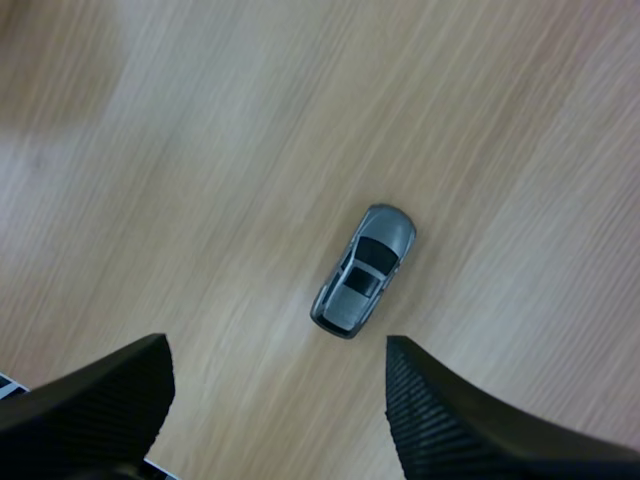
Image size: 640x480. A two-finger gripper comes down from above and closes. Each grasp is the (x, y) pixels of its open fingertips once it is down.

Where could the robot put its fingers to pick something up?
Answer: [[320, 244], [405, 293]]

